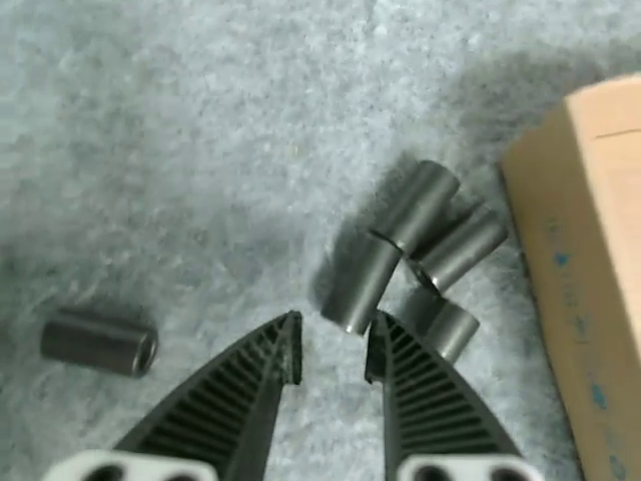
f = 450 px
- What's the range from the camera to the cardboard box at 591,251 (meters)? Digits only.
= 0.135
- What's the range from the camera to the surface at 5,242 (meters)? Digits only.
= 0.172
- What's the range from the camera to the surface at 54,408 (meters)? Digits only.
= 0.162
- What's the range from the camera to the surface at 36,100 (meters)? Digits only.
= 0.181
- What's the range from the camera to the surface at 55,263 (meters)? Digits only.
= 0.171
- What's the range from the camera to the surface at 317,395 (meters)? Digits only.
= 0.166
